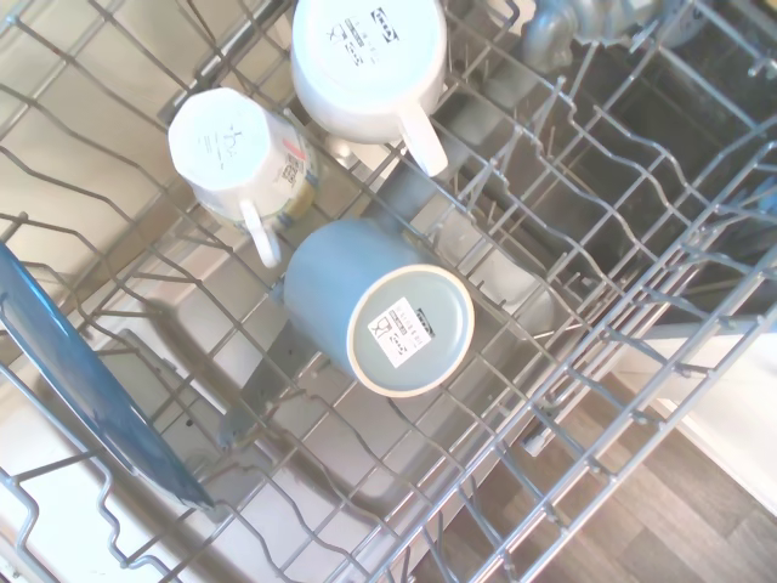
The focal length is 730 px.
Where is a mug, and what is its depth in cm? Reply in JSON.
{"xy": [249, 167], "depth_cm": 40.7}
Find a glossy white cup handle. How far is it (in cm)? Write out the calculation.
Location: (419, 134)
Opposite edges: (407, 146), (434, 133)
Size in pixels = √((434 − 407)² + (146 − 133)²) = 30 px
Physical size ≈ 1.8 cm
Distance from the camera = focal length × physical size / size in pixels = 730 × 1.8 / 30 = 43.8 cm
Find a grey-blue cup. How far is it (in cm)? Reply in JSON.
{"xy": [368, 294], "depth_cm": 36.4}
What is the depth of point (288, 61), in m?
0.525
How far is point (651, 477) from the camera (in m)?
1.103
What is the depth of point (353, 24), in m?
0.415
